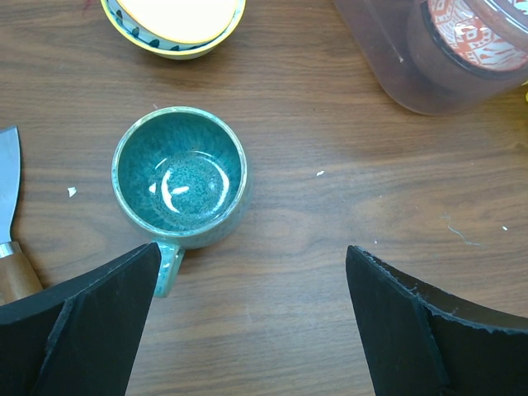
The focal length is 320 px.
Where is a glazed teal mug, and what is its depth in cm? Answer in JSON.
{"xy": [182, 177], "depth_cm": 29.1}
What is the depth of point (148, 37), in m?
0.25
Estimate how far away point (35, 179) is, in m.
0.28
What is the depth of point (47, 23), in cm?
30.5
